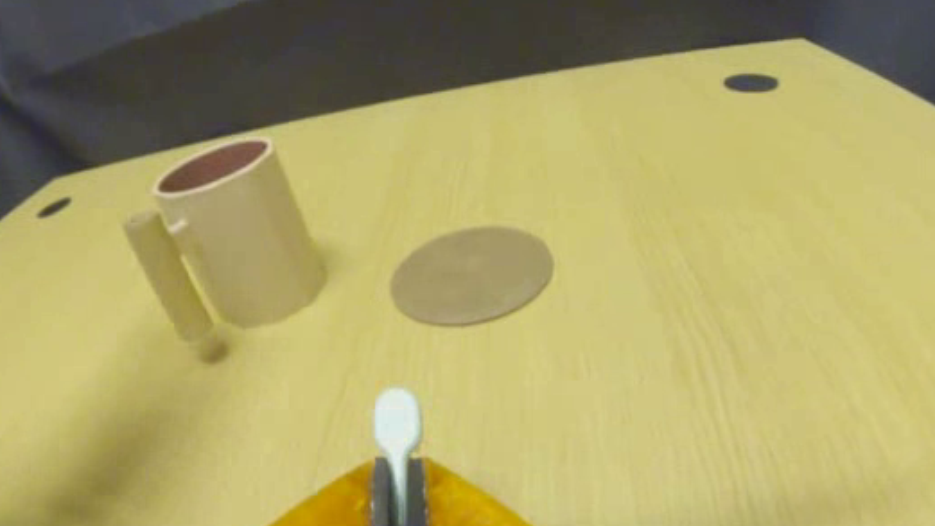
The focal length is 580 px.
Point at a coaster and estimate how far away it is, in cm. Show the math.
Pixel: (471, 275)
Edges: (391, 290), (554, 262)
Span in the image = sqrt((554 - 391)^2 + (290 - 262)^2) = 165 px
Real span ≈ 9.4 cm
Distance = focal length * real span / span in the image = 580 * 9.4 / 165 = 33.0 cm
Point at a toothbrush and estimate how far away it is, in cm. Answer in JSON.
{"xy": [397, 420], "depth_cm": 14.6}
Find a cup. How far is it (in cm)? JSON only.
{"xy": [239, 234], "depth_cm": 29.8}
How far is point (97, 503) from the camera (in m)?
0.213
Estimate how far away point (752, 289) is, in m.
0.243
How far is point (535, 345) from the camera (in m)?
0.256
